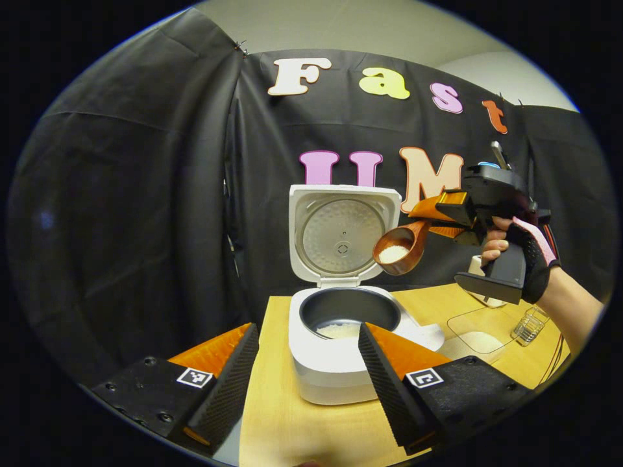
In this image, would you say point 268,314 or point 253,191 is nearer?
point 268,314

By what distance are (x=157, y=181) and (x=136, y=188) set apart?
0.07m

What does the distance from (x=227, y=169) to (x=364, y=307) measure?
2.228ft

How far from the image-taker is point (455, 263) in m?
0.81

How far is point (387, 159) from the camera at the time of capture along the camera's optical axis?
0.73 metres

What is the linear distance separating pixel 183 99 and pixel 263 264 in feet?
2.38

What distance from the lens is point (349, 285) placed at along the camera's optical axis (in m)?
0.49

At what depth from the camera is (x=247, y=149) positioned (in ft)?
2.22

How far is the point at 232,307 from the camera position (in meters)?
0.74

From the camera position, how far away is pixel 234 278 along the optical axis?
76.4 centimetres

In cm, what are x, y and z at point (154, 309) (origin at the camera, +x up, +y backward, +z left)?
(-22.9, -40.2, 42.3)

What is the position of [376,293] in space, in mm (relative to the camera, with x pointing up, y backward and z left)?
(-157, -444, -151)

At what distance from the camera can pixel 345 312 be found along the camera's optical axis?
488 millimetres

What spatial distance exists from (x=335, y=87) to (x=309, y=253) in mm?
787

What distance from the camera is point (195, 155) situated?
0.54 m

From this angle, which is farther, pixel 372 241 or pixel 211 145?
pixel 211 145

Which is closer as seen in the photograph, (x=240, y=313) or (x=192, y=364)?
(x=192, y=364)
